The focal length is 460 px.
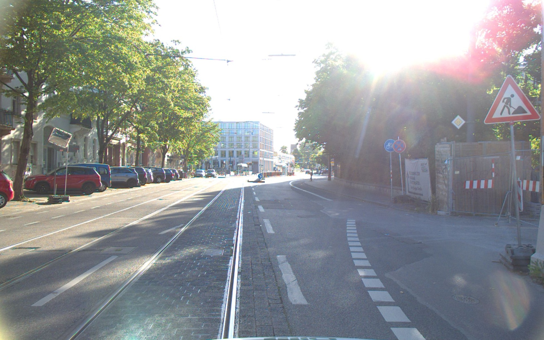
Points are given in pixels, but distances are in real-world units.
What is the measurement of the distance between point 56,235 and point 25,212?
290 inches

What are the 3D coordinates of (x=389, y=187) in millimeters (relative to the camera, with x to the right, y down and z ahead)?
(6837, 1162, 27682)

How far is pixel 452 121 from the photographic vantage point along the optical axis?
19.3 metres

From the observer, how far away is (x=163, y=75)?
33.9 metres

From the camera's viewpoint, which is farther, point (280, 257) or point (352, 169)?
point (352, 169)

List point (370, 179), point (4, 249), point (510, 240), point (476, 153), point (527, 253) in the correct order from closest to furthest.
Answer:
point (527, 253) → point (4, 249) → point (510, 240) → point (476, 153) → point (370, 179)

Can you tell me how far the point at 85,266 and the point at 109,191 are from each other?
84.2ft

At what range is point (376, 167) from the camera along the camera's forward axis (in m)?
35.6

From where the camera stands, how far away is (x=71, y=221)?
13.6m

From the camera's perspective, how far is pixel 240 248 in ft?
28.9

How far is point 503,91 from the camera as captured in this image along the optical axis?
7.50m

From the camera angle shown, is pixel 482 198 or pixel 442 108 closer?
pixel 482 198

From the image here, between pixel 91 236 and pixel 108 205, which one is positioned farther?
pixel 108 205

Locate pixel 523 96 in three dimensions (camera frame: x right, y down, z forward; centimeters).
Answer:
(400, -109, 742)

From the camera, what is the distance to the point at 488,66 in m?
17.8

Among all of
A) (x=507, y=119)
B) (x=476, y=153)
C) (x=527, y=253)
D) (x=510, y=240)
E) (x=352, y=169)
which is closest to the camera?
(x=527, y=253)

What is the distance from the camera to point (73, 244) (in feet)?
30.1

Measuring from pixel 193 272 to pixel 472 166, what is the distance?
506 inches

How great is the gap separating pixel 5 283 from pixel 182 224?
6728mm

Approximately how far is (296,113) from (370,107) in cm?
2130

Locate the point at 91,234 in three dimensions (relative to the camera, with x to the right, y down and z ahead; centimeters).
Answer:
(-425, 148, 1052)

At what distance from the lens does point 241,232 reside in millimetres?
11093

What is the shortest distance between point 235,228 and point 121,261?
4502mm
